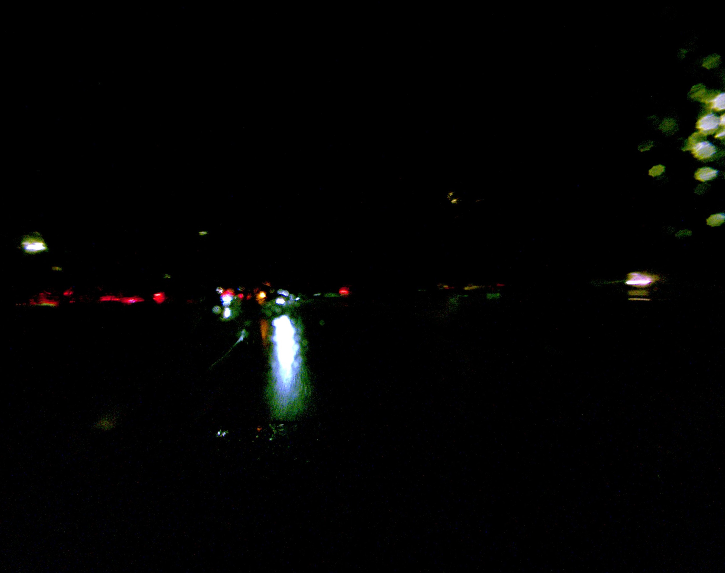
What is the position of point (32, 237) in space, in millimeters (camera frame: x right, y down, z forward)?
(-8281, -1283, 6363)

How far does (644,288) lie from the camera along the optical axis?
2456 cm

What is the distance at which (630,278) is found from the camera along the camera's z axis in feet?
91.0

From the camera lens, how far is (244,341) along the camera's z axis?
8.34 meters

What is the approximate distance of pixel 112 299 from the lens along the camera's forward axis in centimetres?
808

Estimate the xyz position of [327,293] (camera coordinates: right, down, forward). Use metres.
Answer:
(-4.71, 0.53, 33.36)

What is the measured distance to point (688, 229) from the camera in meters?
35.0

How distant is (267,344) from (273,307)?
853 centimetres

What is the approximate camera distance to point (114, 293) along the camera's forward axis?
786 centimetres

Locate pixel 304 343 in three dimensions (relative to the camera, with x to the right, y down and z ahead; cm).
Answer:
(-179, 161, 762)

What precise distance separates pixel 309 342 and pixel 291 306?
8936 mm

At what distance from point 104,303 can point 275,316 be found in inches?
301

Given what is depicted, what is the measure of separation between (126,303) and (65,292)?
228cm

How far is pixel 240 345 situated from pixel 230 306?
21963 mm

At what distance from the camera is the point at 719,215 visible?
3260 centimetres

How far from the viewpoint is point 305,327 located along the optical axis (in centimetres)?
1059

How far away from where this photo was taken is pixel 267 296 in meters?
16.2
